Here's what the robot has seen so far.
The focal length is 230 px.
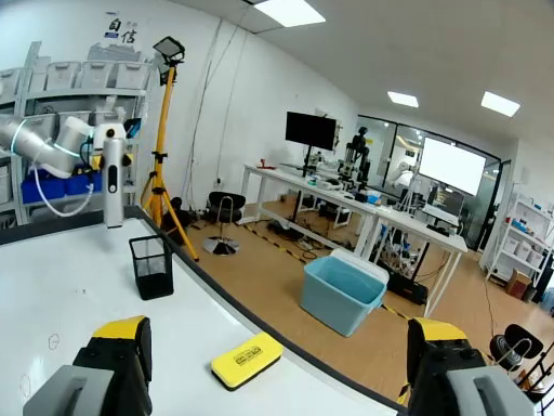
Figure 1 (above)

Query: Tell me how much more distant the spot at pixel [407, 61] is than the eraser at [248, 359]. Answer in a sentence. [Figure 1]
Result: The spot at pixel [407, 61] is more remote from the camera than the eraser at [248, 359] by 2.05 meters.
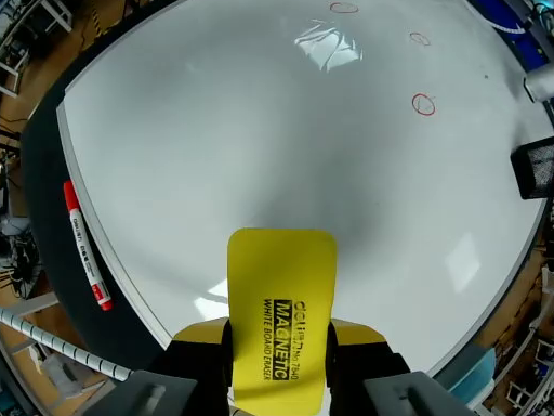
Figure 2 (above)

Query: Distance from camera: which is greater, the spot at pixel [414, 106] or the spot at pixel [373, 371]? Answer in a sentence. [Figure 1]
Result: Between the spot at pixel [414, 106] and the spot at pixel [373, 371], the greater distance from the camera belongs to the spot at pixel [414, 106].
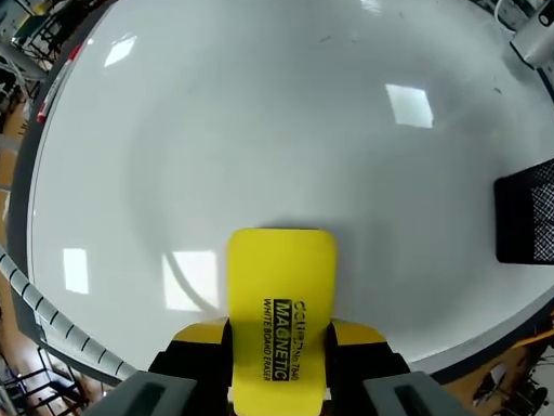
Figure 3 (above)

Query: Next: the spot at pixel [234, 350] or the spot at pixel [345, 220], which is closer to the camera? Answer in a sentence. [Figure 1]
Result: Comparing how far the spot at pixel [234, 350] and the spot at pixel [345, 220] are from the camera, the nearer is the spot at pixel [234, 350].
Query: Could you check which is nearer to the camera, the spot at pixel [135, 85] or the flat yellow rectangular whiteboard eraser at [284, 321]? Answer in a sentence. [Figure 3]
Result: In the depth comparison of the spot at pixel [135, 85] and the flat yellow rectangular whiteboard eraser at [284, 321], the closer one is the flat yellow rectangular whiteboard eraser at [284, 321].
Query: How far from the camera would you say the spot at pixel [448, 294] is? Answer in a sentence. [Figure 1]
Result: Seen from the camera, the spot at pixel [448, 294] lies at a depth of 1.93 meters.
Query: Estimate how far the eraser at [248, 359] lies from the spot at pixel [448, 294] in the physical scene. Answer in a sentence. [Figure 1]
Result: The straight-line distance between the spot at pixel [448, 294] and the eraser at [248, 359] is 2.71 meters.
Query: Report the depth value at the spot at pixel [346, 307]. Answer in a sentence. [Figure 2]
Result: The estimated depth of the spot at pixel [346, 307] from the camera is 0.17 meters.
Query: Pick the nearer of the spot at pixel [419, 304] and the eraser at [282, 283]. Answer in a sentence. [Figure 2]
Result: The nearer to the camera, of the spot at pixel [419, 304] and the eraser at [282, 283], is the eraser at [282, 283].
